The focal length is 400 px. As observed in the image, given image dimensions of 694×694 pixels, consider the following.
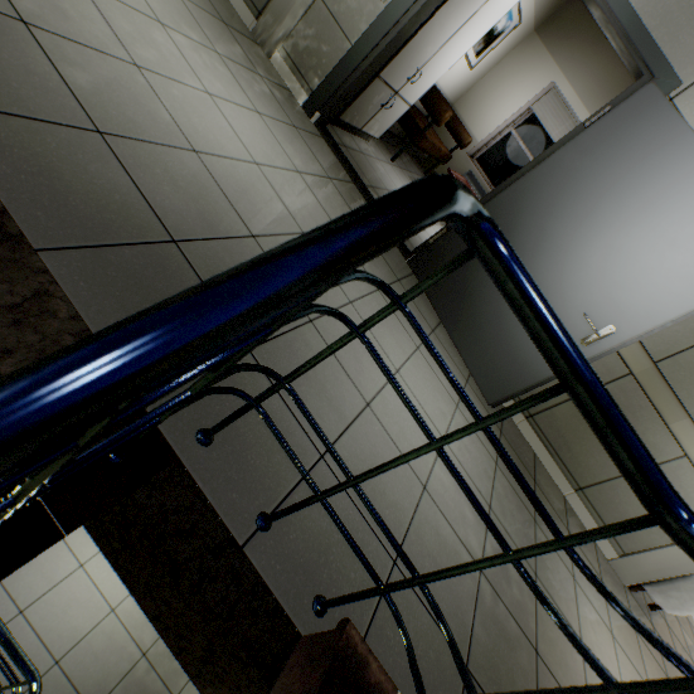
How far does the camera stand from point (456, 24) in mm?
3859

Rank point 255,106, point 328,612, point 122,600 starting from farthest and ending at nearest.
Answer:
point 122,600, point 255,106, point 328,612

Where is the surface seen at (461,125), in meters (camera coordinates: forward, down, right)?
(6.90, -3.78, 1.96)

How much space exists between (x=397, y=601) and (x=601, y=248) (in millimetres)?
2666

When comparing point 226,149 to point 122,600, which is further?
point 122,600

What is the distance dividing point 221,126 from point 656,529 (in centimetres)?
464

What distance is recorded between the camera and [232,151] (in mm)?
2275

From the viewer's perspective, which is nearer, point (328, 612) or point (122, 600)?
point (328, 612)

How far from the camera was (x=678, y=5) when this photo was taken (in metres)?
2.58

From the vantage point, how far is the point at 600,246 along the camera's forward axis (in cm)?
284

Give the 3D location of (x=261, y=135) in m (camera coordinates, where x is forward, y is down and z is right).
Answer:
(2.70, -1.41, -0.57)

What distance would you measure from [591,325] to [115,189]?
9.55ft

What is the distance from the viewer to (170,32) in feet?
8.07

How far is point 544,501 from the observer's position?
324cm

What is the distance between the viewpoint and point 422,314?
3319 millimetres

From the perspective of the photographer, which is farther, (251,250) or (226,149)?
(226,149)

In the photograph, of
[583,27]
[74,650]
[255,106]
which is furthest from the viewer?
[583,27]

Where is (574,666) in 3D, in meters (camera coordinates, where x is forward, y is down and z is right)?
(2.22, 1.78, 1.27)

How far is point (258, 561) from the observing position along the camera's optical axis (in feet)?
3.75

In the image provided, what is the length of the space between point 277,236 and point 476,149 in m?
6.90

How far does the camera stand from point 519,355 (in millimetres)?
3152

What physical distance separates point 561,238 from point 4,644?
4511 millimetres

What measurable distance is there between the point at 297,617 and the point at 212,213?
161 cm
